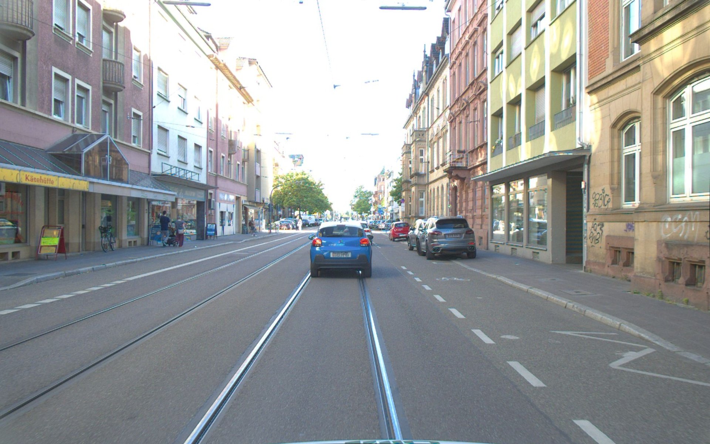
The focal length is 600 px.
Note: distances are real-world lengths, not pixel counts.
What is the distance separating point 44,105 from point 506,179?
1873 centimetres

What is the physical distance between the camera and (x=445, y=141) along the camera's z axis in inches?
1741

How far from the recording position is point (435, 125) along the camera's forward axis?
49407mm

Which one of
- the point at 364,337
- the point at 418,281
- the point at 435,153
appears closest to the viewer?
the point at 364,337

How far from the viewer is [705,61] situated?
10.4 m

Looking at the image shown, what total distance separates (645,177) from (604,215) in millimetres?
4231

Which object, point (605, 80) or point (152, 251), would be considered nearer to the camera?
point (605, 80)

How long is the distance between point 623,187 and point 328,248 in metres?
8.04

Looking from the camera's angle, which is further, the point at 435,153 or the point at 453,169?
the point at 435,153

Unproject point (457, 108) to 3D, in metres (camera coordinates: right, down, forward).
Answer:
(6.31, -6.82, 38.95)

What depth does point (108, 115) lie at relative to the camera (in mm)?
28139

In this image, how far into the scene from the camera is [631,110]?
1512 centimetres

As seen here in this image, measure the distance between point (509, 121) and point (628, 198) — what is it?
11.0 metres

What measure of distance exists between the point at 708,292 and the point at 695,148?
2684 mm

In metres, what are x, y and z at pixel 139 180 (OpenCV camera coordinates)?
(-10.64, -1.76, 28.70)

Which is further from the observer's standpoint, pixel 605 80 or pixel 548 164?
pixel 548 164

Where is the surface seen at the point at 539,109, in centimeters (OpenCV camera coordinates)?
(696, -403, 2322)

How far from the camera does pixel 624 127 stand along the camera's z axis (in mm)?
15884

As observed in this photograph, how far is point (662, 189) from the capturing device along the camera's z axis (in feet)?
38.8

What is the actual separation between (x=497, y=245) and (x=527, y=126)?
6.92m

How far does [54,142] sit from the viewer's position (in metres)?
22.1

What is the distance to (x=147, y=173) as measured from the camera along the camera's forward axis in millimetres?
32070

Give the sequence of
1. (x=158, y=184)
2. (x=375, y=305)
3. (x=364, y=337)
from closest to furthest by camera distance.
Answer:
(x=364, y=337) → (x=375, y=305) → (x=158, y=184)
